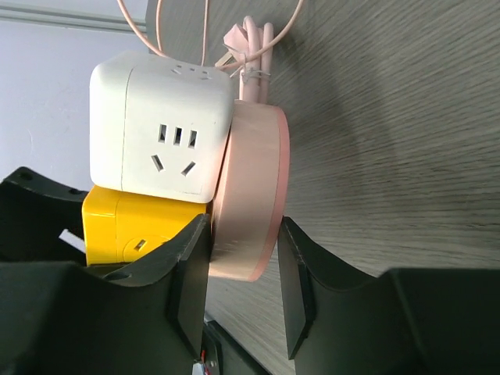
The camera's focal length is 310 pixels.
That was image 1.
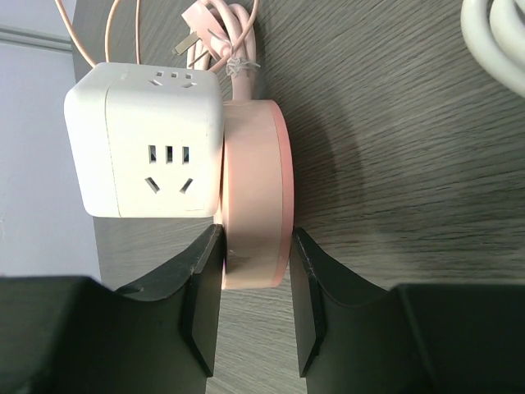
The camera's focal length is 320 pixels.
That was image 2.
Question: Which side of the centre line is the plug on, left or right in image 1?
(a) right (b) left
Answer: (b)

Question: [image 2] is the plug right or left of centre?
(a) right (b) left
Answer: (b)

